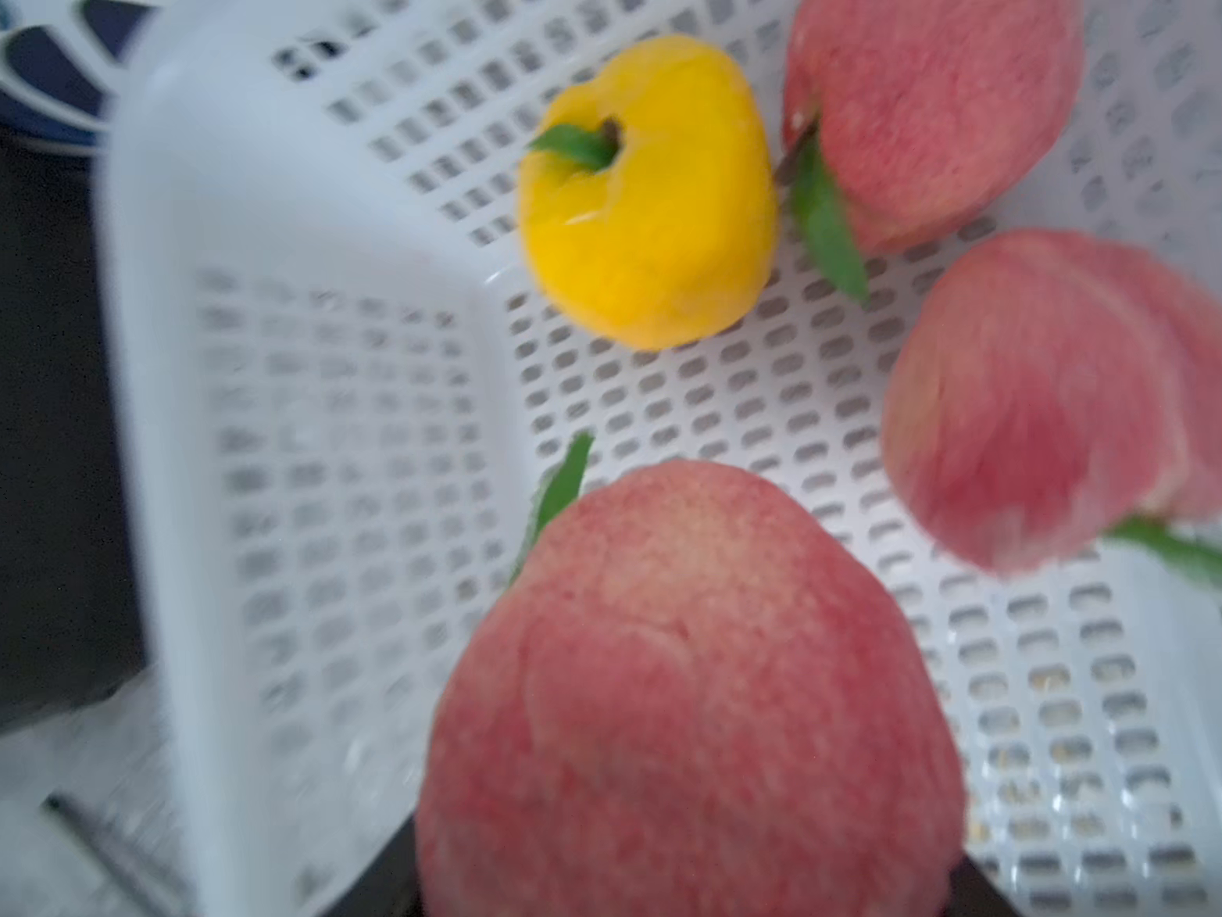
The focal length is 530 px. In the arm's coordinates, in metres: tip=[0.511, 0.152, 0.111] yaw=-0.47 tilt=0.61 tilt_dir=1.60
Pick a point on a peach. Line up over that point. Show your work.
Peach: pixel (938, 86)
Going straight down, the gripper lands at: (761, 630)
Error right in the image ≈ 0.050 m
Error up in the image ≈ 0.130 m
Image right, in the arm's axes = (cos(yaw), sin(yaw)) = (cos(-0.47), sin(-0.47)) = (0.892, -0.453)
Image up, in the arm's axes = (-sin(yaw), cos(yaw)) = (0.453, 0.892)
Move = error right × image right + error up × image up = 0.050 × (0.892, -0.453) + 0.130 × (0.453, 0.892) = (0.103, 0.093) m
Target = tip + move = (0.511, 0.152) + (0.103, 0.093) = (0.614, 0.245) m
Distance to move = √(0.103² + 0.093²) = 0.139 m
Lined up already (within 0.02 m)? 0.139 ≥ 0.02, so no
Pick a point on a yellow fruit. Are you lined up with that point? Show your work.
Yellow fruit: pixel (652, 236)
Going straight down, the gripper lands at: (761, 630)
Error right in the image ≈ -0.019 m
Error up in the image ≈ 0.107 m
Image right, in the arm's axes = (cos(yaw), sin(yaw)) = (cos(-0.47), sin(-0.47)) = (0.892, -0.453)
Image up, in the arm's axes = (-sin(yaw), cos(yaw)) = (0.453, 0.892)
Move = error right × image right + error up × image up = -0.019 × (0.892, -0.453) + 0.107 × (0.453, 0.892) = (0.032, 0.104) m
Target = tip + move = (0.511, 0.152) + (0.032, 0.104) = (0.543, 0.256) m
Distance to move = √(0.032² + 0.104²) = 0.109 m
Lined up (within 0.02 m)? 0.109 ≥ 0.02, so no
